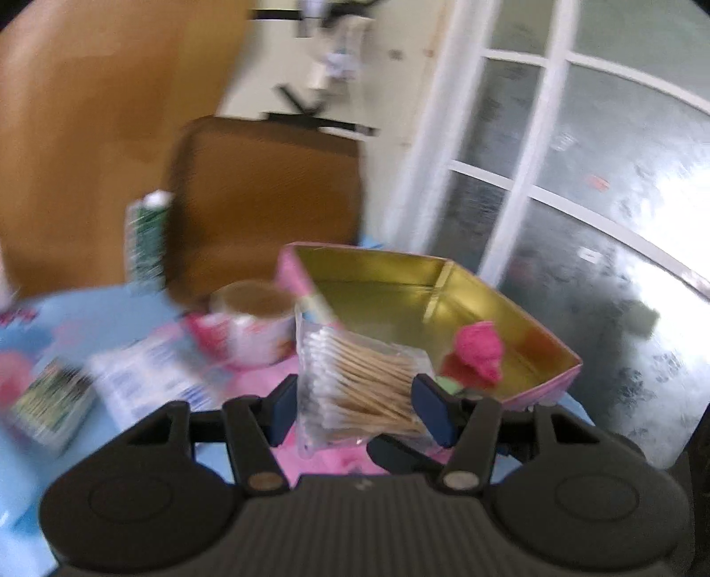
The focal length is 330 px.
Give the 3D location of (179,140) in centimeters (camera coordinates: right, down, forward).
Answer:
(-25.7, -22.9, 36.7)

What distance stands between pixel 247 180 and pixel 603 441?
0.509 meters

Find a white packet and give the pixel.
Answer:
(147, 381)

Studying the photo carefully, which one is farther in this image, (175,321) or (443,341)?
(443,341)

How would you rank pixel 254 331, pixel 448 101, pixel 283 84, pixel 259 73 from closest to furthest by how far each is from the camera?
1. pixel 254 331
2. pixel 259 73
3. pixel 283 84
4. pixel 448 101

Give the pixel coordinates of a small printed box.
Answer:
[53,404]

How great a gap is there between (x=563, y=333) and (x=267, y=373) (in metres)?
0.464

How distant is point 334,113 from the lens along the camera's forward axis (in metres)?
0.509

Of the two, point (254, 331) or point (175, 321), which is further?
point (175, 321)

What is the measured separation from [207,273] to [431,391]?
0.445 meters

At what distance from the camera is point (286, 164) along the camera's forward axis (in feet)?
1.573

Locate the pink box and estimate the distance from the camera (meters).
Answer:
[532,341], 0.425 meters

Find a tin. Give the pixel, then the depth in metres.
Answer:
[249,328], 0.287 metres

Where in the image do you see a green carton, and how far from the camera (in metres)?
[147, 239], 0.355 metres

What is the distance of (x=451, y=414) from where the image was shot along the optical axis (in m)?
0.105

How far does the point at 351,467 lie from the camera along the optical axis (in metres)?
0.232

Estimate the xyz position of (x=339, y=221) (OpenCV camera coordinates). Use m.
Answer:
(-0.045, -0.156, 0.604)

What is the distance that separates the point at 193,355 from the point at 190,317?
0.073 meters

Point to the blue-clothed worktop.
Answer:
(17, 444)

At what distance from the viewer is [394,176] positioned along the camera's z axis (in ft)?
2.226

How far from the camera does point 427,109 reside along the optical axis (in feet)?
1.975

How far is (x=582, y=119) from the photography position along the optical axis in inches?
15.47

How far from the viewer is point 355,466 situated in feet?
0.769
